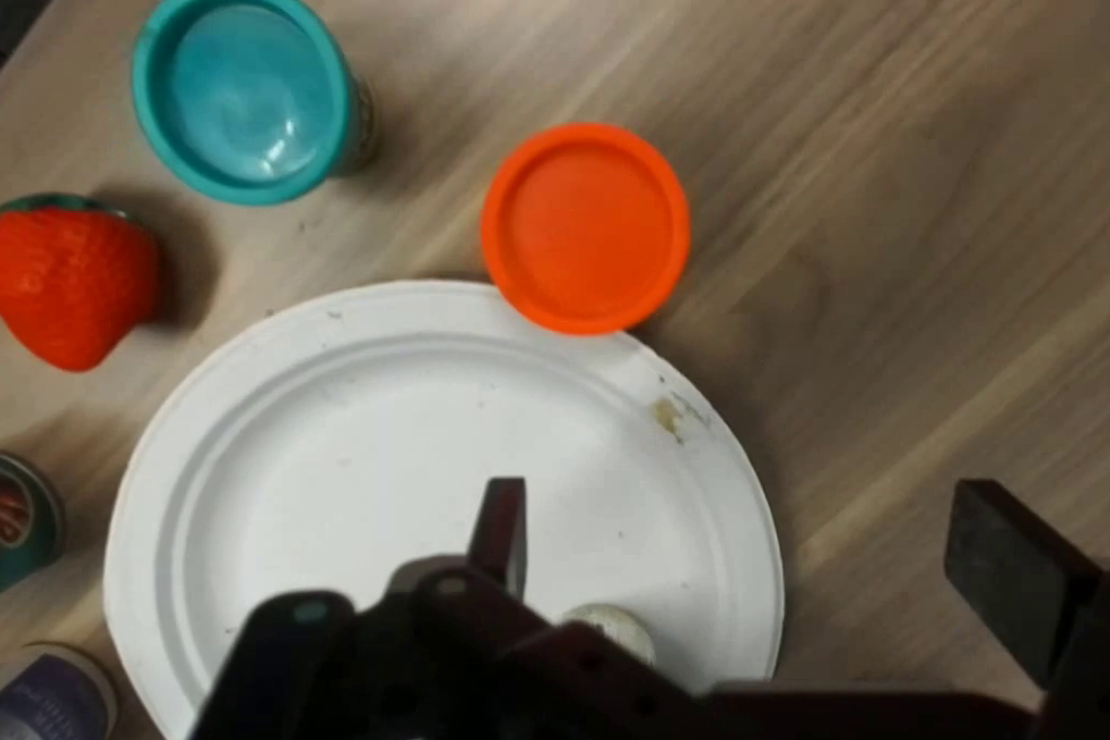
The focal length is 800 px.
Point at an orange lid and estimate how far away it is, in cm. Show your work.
Location: (588, 227)
Edge pixels: (586, 123), (586, 334)
Size in pixels = 334 - 123 = 211 px
Real size ~ 5.0 cm
Distance from the camera = focal length * real size / size in pixels = 800 * 5.0 / 211 = 19.0 cm
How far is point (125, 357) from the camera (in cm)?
26.0
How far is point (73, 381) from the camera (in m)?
0.262
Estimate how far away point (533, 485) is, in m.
0.267
